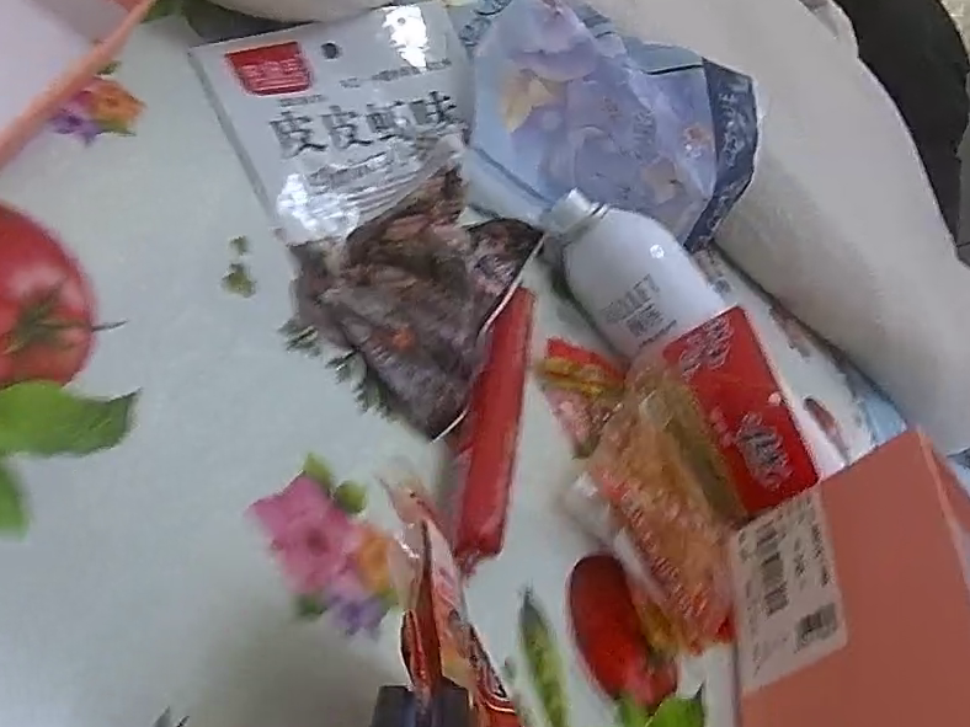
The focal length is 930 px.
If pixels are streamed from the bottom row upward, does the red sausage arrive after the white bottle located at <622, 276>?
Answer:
No
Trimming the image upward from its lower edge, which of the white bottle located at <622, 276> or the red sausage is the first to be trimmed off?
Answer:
The red sausage
